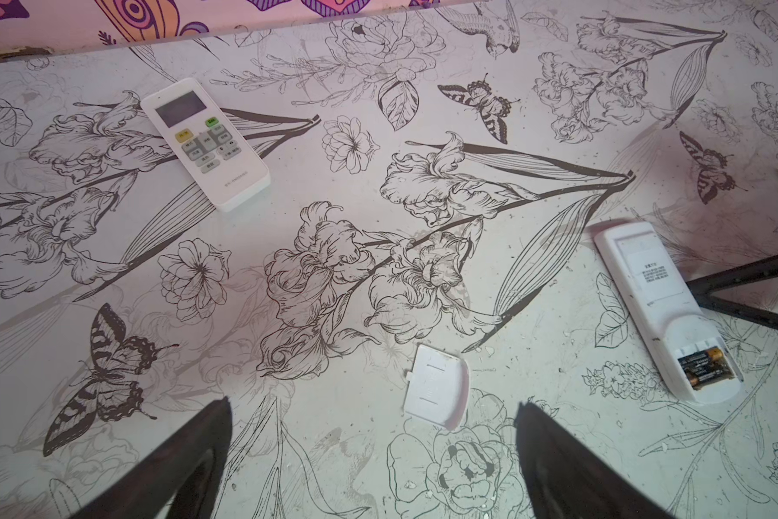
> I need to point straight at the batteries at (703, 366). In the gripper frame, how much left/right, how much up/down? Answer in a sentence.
You'd move 269 mm right and 93 mm down.
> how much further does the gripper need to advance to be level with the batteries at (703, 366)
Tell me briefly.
Estimated 107 mm.
